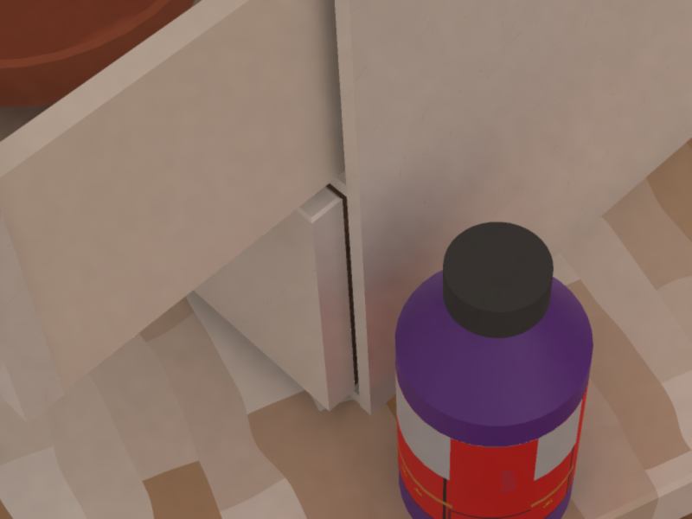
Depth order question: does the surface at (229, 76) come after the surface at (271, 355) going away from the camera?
no
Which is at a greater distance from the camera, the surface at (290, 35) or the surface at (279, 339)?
the surface at (279, 339)
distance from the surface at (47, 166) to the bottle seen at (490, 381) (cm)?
15.0 centimeters
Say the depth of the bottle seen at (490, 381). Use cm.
47.2 centimeters
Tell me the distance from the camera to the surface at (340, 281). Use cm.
51.9 centimeters
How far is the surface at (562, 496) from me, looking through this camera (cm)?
53.7 centimeters
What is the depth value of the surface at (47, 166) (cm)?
38.2 centimeters
